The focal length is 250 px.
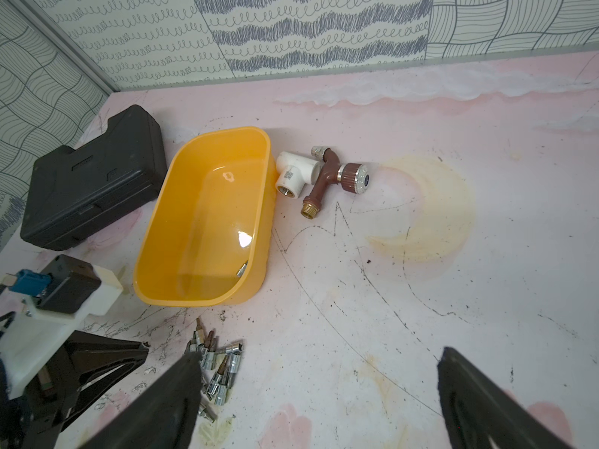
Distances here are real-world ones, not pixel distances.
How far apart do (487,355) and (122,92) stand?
891 millimetres

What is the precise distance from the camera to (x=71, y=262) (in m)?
0.215

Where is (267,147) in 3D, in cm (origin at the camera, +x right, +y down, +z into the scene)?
(-4.3, -9.9, 35.0)

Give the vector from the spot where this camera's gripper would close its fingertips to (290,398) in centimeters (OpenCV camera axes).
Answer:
(-1.6, 12.8, 18.3)

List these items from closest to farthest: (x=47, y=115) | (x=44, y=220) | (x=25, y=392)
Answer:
1. (x=25, y=392)
2. (x=44, y=220)
3. (x=47, y=115)

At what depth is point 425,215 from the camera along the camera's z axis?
0.314 m

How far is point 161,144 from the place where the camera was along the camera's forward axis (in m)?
0.511

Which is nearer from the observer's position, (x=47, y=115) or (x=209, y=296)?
(x=209, y=296)

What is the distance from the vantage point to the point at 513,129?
1.063ft

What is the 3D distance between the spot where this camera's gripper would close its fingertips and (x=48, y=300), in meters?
0.217

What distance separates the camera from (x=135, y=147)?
1.462 ft

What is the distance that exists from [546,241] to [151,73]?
836 mm

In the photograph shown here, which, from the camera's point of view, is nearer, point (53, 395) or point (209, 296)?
point (53, 395)

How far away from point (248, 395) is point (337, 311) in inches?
5.24

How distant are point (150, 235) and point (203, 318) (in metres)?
0.126

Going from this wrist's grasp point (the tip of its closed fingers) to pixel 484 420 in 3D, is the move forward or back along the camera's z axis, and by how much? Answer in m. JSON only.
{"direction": "back", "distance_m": 0.028}

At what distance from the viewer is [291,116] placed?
462 mm

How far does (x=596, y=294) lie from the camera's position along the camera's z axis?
0.230 metres

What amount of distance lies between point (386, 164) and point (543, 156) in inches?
7.63

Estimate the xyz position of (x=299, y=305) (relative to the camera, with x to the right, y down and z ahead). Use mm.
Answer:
(1, 94, 317)

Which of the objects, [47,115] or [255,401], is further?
[47,115]

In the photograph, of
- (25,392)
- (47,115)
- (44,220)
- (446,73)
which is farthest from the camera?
(47,115)

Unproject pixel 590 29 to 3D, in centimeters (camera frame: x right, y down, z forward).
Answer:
(44.5, -27.7, 34.5)

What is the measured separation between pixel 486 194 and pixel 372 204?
141 millimetres

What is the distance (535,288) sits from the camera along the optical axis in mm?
248

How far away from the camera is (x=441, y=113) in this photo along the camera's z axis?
370 mm

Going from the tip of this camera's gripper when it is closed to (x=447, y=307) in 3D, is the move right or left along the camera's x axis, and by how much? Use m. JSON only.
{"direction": "right", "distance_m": 0.155}
